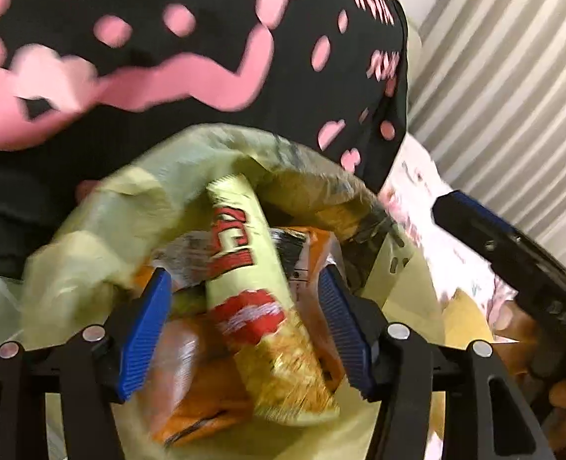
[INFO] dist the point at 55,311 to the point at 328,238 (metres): 0.171
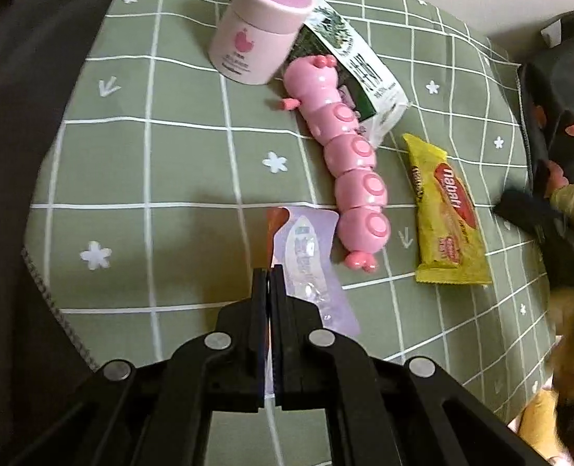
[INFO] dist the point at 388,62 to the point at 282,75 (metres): 0.126
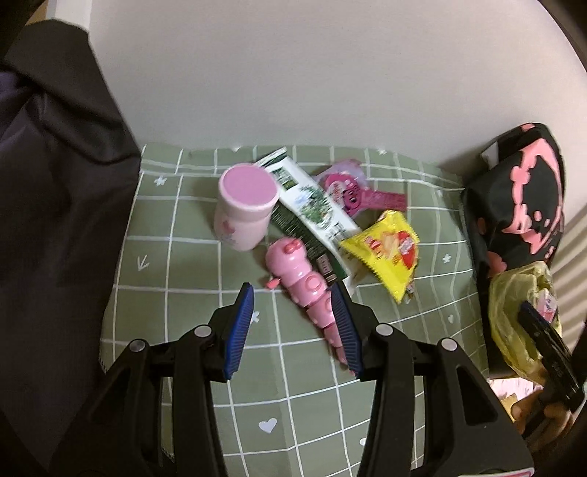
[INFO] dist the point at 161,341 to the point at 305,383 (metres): 0.124
